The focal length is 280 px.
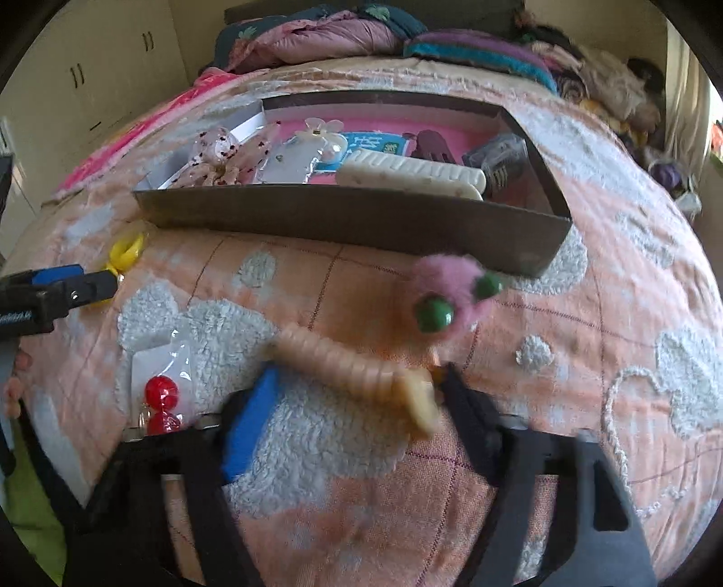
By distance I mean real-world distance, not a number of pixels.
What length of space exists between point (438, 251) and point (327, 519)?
0.431ft

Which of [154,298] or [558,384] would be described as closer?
[558,384]

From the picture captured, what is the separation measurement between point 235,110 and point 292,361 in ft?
1.533

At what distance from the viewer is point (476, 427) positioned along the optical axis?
0.241 ft

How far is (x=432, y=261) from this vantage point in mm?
104

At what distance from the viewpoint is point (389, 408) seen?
104mm

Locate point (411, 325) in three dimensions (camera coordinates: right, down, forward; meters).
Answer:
(0.023, 0.013, 0.122)

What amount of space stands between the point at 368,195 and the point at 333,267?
4.2cm

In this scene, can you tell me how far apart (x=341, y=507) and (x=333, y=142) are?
22.6cm

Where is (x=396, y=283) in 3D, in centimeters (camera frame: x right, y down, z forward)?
(1.8, -0.6, 13.4)

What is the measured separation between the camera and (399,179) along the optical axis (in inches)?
4.83

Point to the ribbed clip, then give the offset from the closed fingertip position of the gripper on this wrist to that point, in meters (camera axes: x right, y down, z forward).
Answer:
[357, 375], offset (-0.002, -0.007, -0.028)

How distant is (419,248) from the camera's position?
13.8 centimetres

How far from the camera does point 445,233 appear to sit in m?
0.125

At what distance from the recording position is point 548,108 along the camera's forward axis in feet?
1.262

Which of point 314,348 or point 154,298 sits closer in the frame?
point 314,348

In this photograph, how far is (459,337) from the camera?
11.6cm

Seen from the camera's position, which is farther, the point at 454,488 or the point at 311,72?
the point at 311,72
